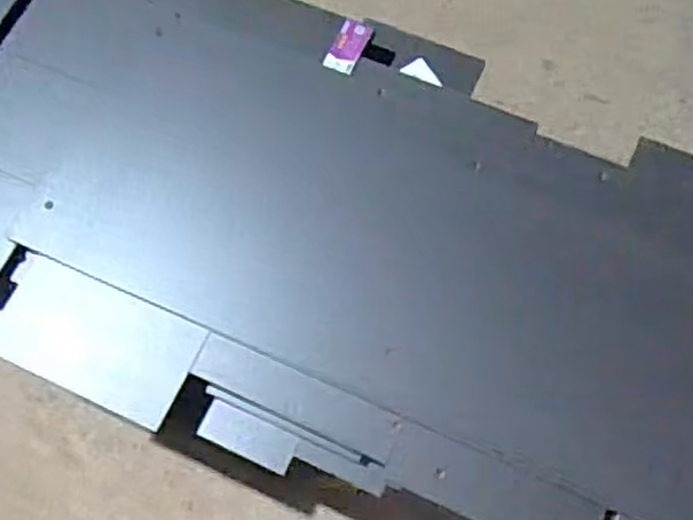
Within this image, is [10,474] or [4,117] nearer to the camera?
[4,117]

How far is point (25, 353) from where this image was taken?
121.2cm

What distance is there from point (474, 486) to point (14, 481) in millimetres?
861

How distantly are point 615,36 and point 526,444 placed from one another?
0.917 m

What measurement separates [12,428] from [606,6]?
4.374 feet

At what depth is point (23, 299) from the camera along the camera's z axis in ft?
3.929

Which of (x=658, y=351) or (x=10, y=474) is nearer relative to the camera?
(x=658, y=351)

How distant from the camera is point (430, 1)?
1568 millimetres

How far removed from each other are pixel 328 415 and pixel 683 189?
1.866 feet

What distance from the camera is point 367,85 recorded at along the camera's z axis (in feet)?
3.856

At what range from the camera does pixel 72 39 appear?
46.86 inches

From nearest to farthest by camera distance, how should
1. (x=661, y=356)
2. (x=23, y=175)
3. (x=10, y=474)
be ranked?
(x=661, y=356)
(x=23, y=175)
(x=10, y=474)

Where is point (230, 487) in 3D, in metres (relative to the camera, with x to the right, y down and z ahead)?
(-0.184, 0.364, 1.324)

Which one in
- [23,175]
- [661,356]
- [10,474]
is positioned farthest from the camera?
[10,474]

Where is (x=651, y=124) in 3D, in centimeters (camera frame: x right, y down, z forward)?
(55.3, -24.7, 145.5)

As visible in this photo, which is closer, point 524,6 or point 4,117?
point 4,117

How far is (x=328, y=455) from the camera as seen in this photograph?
1.065m

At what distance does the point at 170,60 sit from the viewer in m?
1.205

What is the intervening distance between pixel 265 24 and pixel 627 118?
68.7cm

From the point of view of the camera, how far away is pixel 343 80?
46.41 inches

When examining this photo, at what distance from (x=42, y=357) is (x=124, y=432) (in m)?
0.249

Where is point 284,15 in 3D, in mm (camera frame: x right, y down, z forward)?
(-89, -357, 1203)

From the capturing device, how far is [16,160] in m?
1.173
